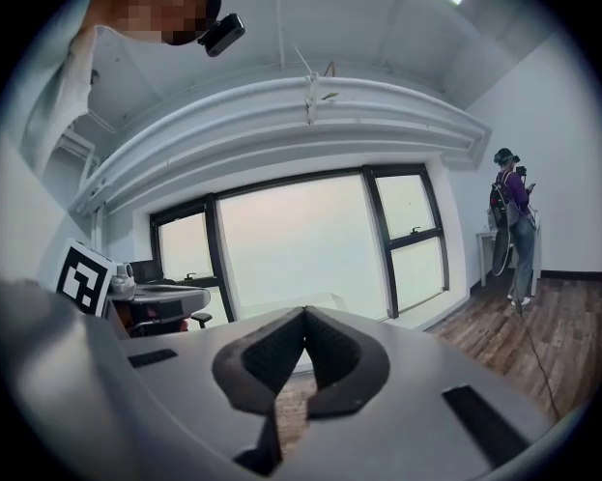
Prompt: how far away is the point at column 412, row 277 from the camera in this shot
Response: around 1.44 m

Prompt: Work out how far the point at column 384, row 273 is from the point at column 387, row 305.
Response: around 0.38 m

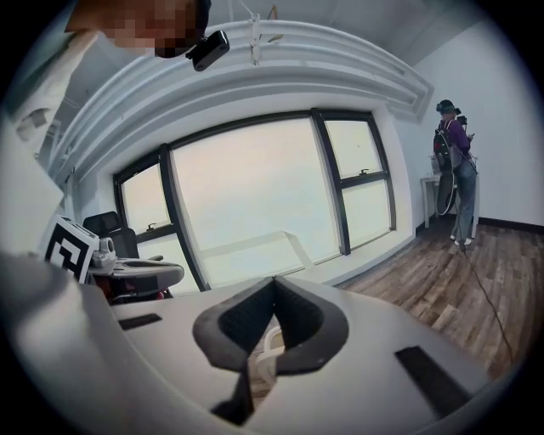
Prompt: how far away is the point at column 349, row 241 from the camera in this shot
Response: around 1.32 m

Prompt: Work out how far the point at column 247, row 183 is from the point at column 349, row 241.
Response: around 1.30 m

